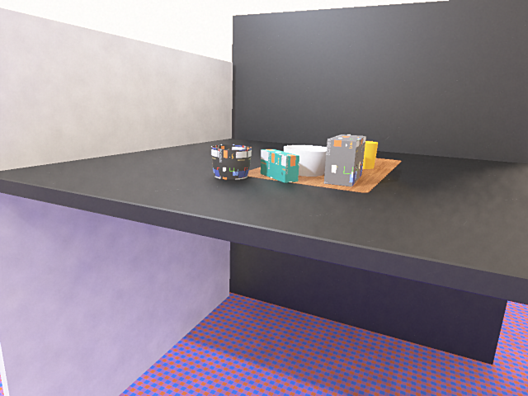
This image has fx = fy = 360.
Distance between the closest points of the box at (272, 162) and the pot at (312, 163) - 0.8 inches
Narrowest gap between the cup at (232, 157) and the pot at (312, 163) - 3.3 inches
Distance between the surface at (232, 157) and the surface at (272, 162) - 3.5 inches
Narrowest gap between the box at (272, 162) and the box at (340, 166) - 2.0 inches
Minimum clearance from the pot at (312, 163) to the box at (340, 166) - 0.3 inches
